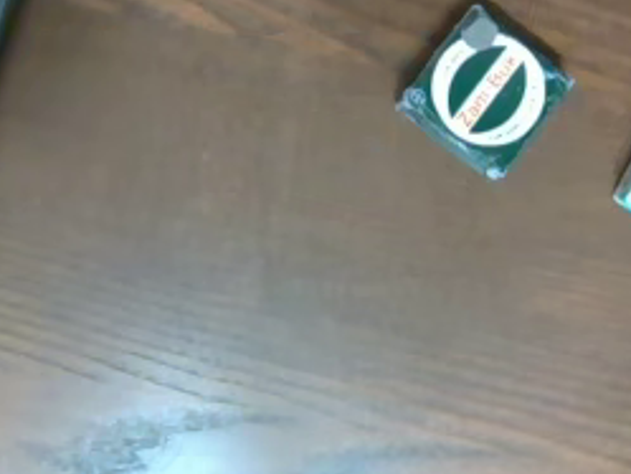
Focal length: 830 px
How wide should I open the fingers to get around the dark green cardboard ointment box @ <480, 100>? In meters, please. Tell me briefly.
About 0.064 m, judging by the image.
